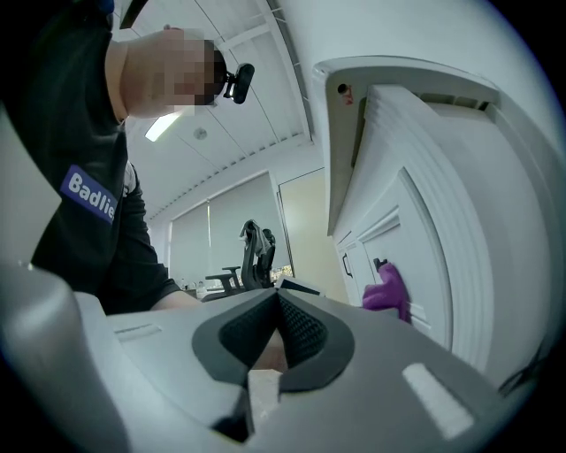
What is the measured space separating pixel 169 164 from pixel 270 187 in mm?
2165

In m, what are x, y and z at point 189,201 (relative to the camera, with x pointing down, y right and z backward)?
(-0.558, -2.441, -3.101)

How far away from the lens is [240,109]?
1674mm

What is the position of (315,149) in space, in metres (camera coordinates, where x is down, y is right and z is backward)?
(-1.386, 0.619, -2.312)

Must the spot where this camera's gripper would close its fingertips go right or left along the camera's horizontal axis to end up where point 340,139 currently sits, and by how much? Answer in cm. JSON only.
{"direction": "right", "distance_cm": 9.9}

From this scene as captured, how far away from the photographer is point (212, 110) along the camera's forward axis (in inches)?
60.94

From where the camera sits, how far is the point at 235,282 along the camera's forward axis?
4.882 ft

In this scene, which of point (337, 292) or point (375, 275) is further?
point (337, 292)

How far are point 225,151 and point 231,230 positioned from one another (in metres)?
1.597

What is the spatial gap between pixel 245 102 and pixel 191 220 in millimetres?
2984

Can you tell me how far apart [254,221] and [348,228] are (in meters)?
1.106

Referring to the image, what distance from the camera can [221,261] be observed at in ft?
8.346

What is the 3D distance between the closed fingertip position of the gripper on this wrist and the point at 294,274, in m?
1.293

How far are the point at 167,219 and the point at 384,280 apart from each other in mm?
4883

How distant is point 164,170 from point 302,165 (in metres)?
2.884

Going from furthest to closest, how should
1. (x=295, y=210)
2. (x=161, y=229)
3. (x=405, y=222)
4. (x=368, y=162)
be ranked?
(x=161, y=229) > (x=295, y=210) > (x=368, y=162) > (x=405, y=222)

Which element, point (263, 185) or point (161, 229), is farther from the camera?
point (161, 229)

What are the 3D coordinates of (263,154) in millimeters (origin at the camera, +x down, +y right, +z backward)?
(-1413, -383, -2594)

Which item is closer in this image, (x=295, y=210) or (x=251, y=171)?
(x=295, y=210)

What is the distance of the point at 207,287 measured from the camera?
8.187 feet

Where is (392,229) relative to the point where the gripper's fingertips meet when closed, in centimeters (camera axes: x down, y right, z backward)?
(-4.2, 17.1, -6.1)

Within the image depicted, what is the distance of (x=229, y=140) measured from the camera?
84.89 inches

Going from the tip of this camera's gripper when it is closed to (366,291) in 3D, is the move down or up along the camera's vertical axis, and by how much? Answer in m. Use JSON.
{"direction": "down", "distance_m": 0.060}

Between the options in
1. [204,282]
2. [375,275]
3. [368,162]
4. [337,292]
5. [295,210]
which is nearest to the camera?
[368,162]

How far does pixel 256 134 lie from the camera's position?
7.255 ft

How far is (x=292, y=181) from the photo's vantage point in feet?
6.203

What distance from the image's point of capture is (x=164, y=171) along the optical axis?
2.212 m
